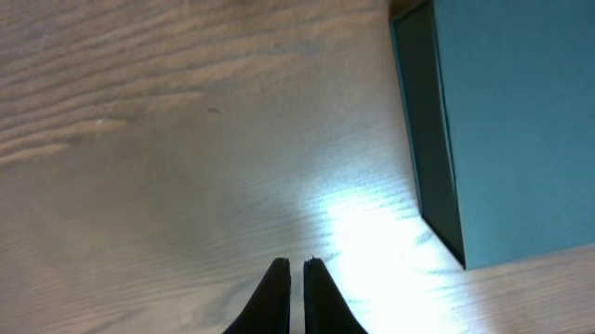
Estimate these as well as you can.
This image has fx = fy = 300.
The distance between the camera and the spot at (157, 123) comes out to 263 mm.
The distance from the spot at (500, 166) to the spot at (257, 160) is 185 mm.
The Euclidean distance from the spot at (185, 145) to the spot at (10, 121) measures 153 mm.
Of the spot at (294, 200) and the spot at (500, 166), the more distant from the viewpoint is the spot at (294, 200).
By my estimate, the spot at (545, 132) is 182 mm from the camera.
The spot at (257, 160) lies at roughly 273 mm from the camera.
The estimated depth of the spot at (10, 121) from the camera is 261 mm.
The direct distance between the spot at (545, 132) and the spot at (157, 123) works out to 286 mm.
